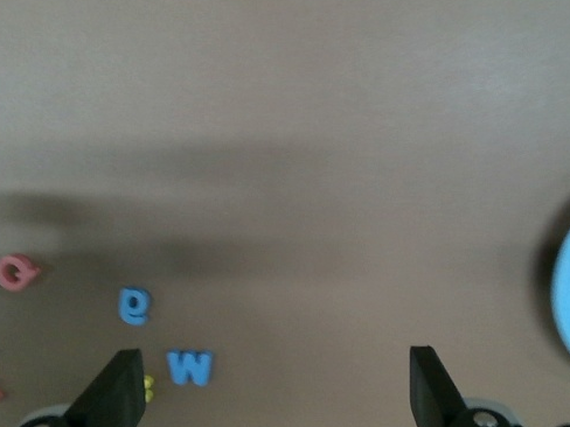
Were the blue letter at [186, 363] exchanged with an item placed at the very middle of the picture, in which direction, left or right, would the item be carried?
[a] left
[b] right
Answer: a
If the camera were rotated 180 degrees about its viewing axis, would the blue letter appear to the right of the gripper?
[a] no
[b] yes
Answer: b
